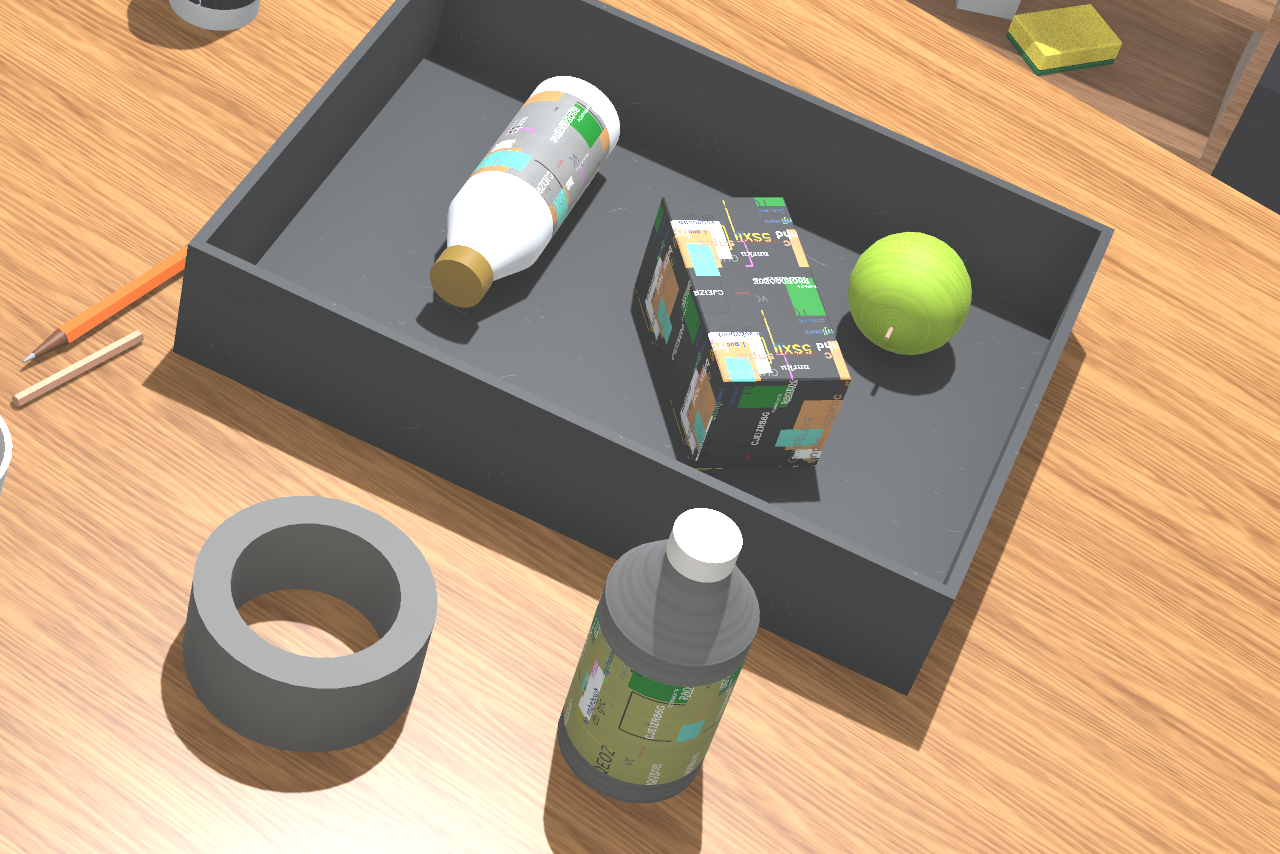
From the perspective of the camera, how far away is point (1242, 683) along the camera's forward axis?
1.334 metres

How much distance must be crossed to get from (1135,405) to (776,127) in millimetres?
249

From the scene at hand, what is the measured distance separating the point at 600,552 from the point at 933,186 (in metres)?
0.306

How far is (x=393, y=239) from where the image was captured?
4.619ft

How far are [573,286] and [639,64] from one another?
0.477ft

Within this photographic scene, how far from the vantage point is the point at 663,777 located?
1.189 meters

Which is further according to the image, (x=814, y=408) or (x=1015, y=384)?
(x=1015, y=384)

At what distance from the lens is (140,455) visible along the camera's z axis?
4.178 ft

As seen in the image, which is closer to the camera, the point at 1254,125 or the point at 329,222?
the point at 329,222

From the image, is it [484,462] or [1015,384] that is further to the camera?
[1015,384]

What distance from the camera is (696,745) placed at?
1.181 m

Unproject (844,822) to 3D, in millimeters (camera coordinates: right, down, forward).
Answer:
(94, 182, 1220)

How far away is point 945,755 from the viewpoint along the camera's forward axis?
1.260 metres

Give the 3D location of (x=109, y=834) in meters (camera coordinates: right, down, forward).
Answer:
(-0.225, 0.173, 1.129)

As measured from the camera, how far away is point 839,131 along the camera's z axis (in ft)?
4.769

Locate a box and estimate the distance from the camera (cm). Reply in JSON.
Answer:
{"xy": [740, 333], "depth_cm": 132.0}

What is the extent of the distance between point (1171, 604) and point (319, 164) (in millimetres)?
499

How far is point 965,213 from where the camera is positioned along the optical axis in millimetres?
1457
